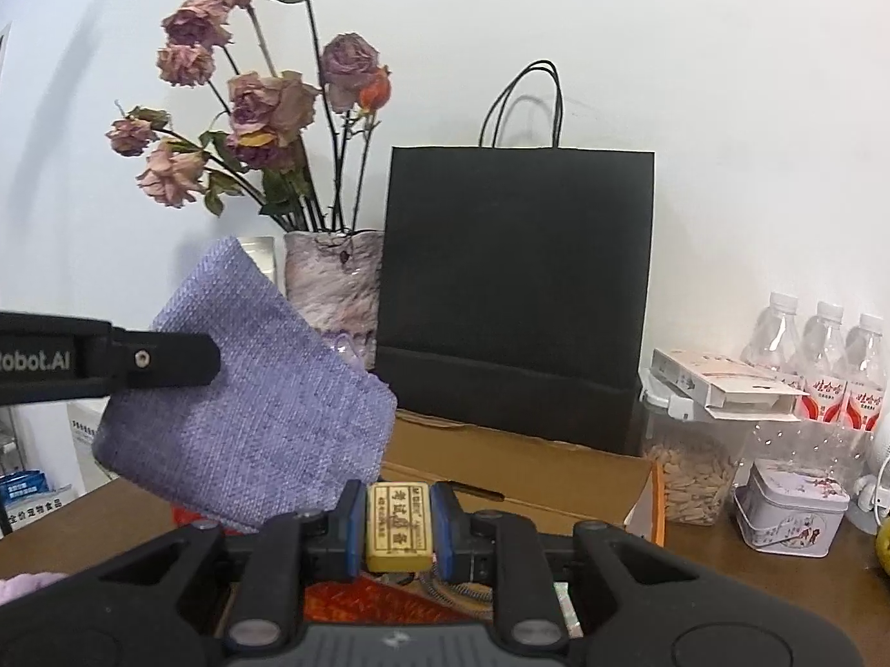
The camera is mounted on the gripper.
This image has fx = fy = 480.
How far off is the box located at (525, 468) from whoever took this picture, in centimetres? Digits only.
41.8
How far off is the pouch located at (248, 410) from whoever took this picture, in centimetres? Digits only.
18.0
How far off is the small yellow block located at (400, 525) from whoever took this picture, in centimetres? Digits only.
10.5
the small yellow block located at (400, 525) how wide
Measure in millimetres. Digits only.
15
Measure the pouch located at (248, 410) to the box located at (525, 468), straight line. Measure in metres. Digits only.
0.302
